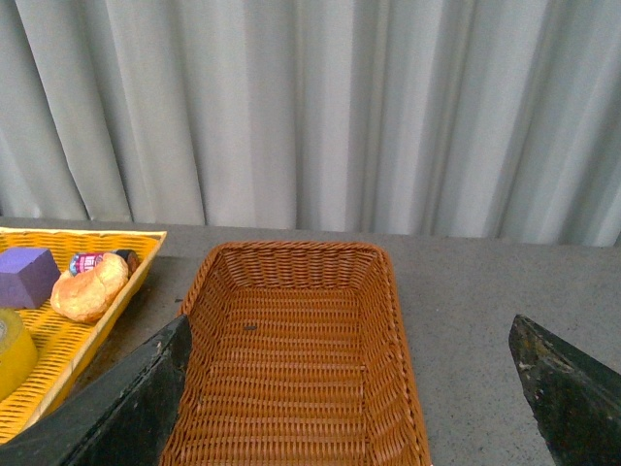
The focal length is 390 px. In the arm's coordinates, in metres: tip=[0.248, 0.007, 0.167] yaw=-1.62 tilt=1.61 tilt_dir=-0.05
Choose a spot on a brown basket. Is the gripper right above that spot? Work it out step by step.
Brown basket: pixel (301, 379)
Where the gripper would land: below the image
Gap right in the image ≈ -0.026 m
Gap up in the image ≈ 0.212 m
Image right, in the arm's axes = (cos(yaw), sin(yaw)) = (cos(-1.62), sin(-1.62)) = (-0.049, -0.999)
Image up, in the arm's axes = (-sin(yaw), cos(yaw)) = (0.999, -0.049)
Move = gap right × image right + gap up × image up = -0.026 × (-0.049, -0.999) + 0.212 × (0.999, -0.049) = (0.213, 0.016) m
New position = tip + move = (0.248, 0.007) + (0.213, 0.016) = (0.461, 0.023) m
Distance to move = √(0.213² + 0.016²) = 0.214 m
Lined up (within 0.02 m)? 0.214 ≥ 0.02, so no
